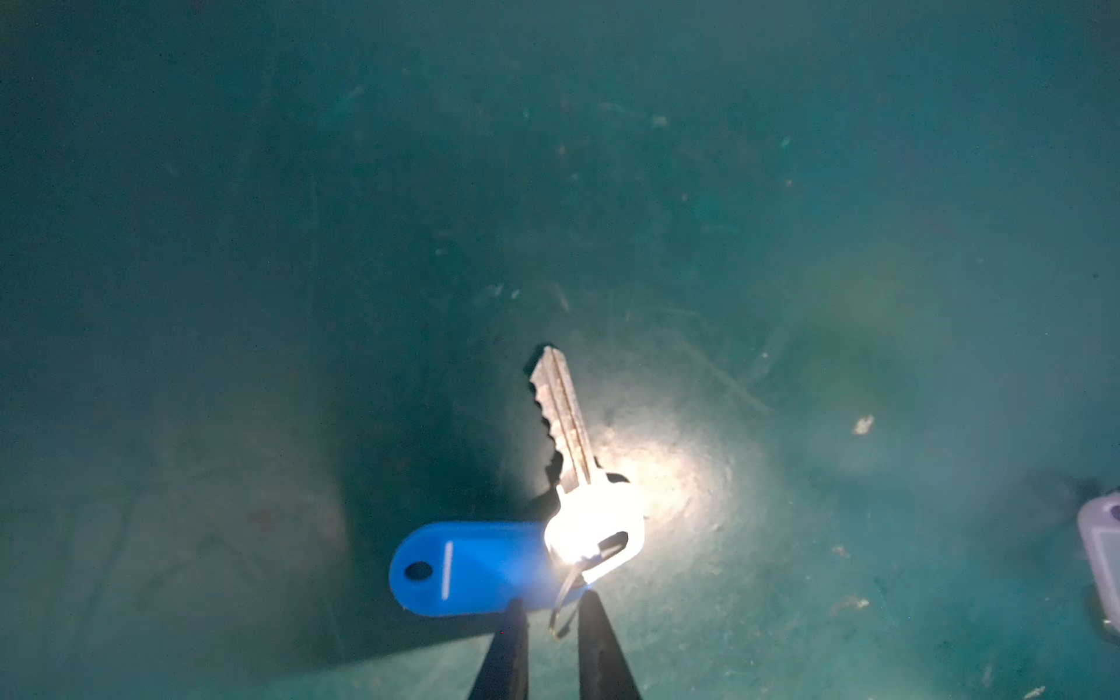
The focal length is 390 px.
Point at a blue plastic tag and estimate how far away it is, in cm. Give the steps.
Location: (461, 570)
Edge pixels: (389, 572), (552, 562)
Span in the image = sqrt((552 - 389)^2 + (572 - 562)^2) = 163 px
Actual span ≈ 3.4 cm
Distance from the camera = focal length * actual span / span in the image = 390 * 3.4 / 163 = 8.1 cm
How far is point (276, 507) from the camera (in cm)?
7.5
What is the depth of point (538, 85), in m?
0.066
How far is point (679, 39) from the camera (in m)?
0.069
